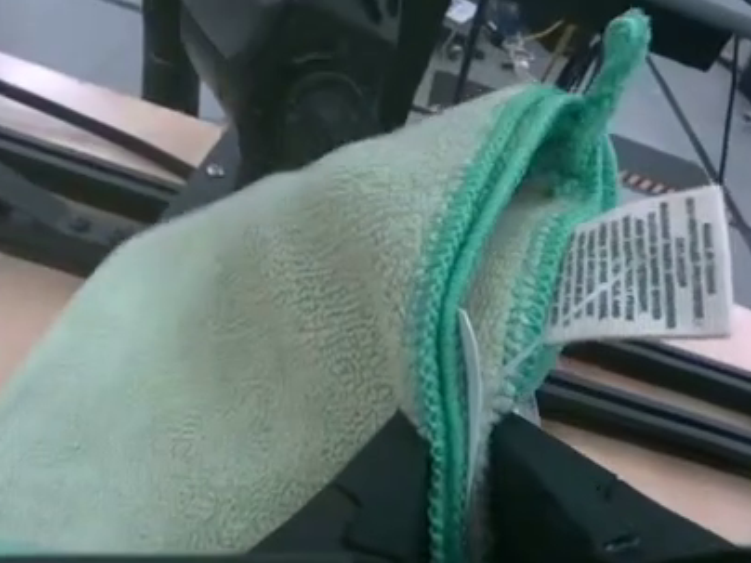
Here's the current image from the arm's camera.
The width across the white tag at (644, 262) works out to 2.7 cm.
